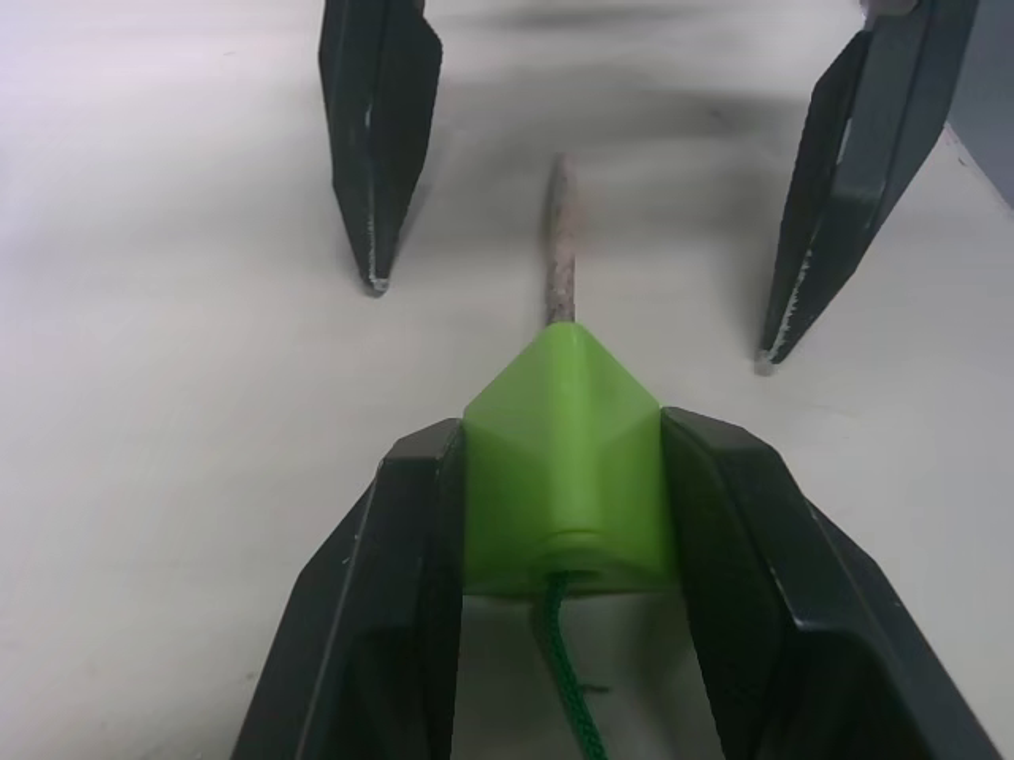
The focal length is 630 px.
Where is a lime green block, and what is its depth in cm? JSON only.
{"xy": [561, 431], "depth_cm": 7.8}
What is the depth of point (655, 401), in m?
0.10
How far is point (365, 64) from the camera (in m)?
0.10
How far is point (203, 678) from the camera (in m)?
0.08
